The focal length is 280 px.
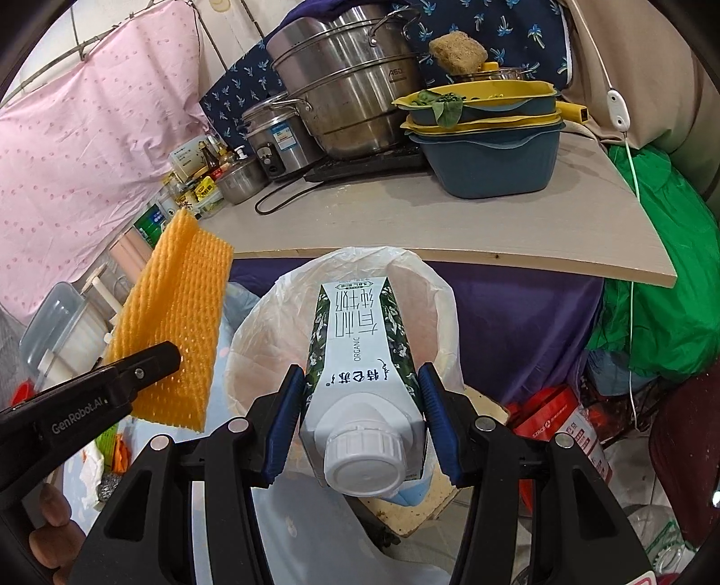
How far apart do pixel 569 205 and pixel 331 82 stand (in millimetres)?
411

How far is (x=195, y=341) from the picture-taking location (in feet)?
0.490

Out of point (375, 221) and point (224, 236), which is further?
point (224, 236)

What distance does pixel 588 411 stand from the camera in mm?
505

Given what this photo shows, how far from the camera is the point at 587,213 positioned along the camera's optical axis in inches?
9.30

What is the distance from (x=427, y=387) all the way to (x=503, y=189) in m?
0.308

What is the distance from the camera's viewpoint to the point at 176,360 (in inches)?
5.07

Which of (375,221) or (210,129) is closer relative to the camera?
(375,221)

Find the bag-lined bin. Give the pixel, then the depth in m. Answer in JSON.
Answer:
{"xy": [266, 324], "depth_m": 0.337}

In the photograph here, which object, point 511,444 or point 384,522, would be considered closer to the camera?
point 511,444

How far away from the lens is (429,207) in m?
0.354

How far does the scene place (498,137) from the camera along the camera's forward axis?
234 mm

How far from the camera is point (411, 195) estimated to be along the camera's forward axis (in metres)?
0.399

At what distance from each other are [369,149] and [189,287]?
436 millimetres

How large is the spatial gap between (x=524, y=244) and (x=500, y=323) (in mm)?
248

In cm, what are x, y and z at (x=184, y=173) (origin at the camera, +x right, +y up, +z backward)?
(-79.7, 58.0, -97.0)

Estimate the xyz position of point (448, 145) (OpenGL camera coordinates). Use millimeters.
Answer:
(99, 178, -271)

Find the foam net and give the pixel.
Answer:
[176, 324]

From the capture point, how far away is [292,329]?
1.193 feet
